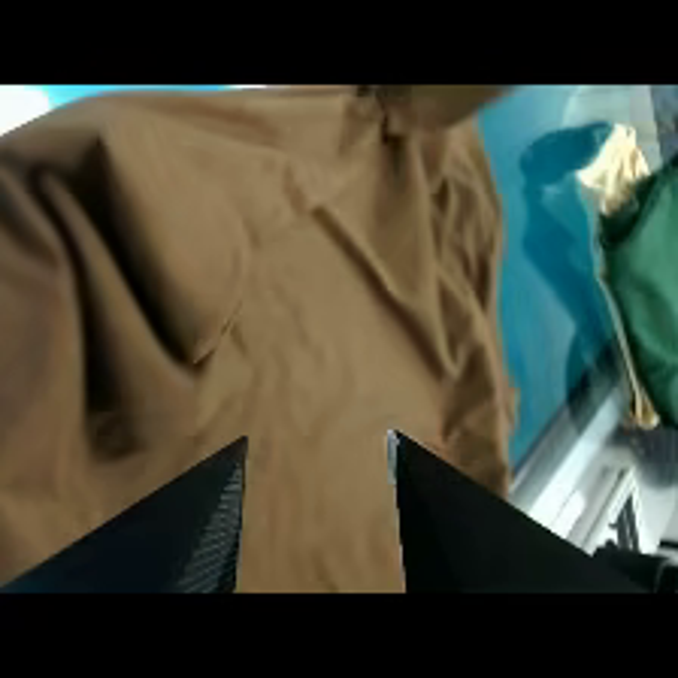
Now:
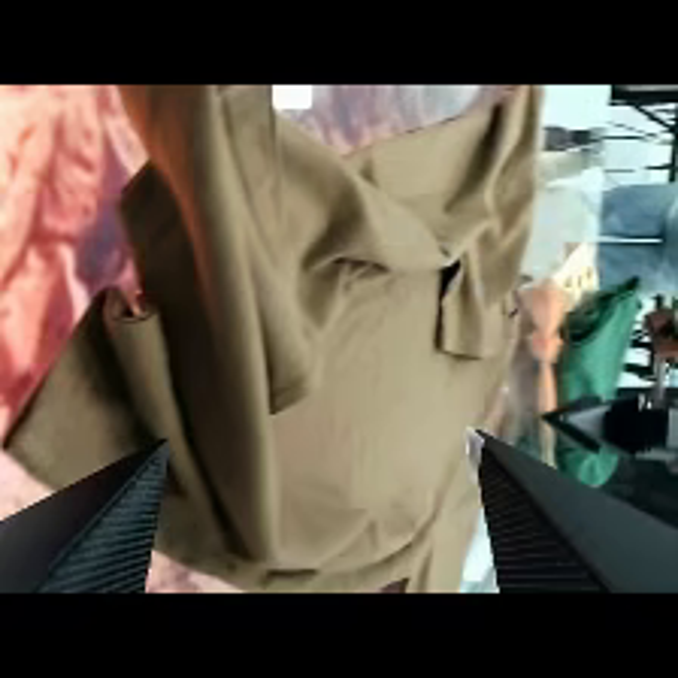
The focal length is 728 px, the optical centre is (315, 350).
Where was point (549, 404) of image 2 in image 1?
[613, 320]
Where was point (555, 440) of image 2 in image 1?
[633, 358]
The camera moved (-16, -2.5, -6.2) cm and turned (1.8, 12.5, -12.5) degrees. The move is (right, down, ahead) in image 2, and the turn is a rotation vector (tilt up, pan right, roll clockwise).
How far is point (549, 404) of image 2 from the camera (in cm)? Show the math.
Match in image 1: (613, 320)
Lens distortion: small
Without the rotation = (613, 320) rotated by (-1.8, -12.5, 12.5) degrees = (439, 389)
Parallax in x = 439 - 549 = -110 px
Pixels from centre = 439 - 315 = 124 px
Depth = (focal length * move right - pixels from centre * move ahead) / parallax = (728 * (-16) - 124 * (-6.2)) / (-110) = (-11648 - (-768.8)) / (-110) = -10879.2 / (-110) = 98.9 cm
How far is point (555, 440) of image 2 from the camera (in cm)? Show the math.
Match in image 1: (633, 358)
Lens distortion: small
Without the rotation = (633, 358) rotated by (-1.8, -12.5, 12.5) degrees = (449, 427)
Parallax in x = 449 - 555 = -106 px
Pixels from centre = 449 - 315 = 134 px
Depth = (focal length * move right - pixels from centre * move ahead) / parallax = (728 * (-16) - 134 * (-6.2)) / (-106) = (-11648 - (-830.8)) / (-106) = -10817.2 / (-106) = 102.0 cm
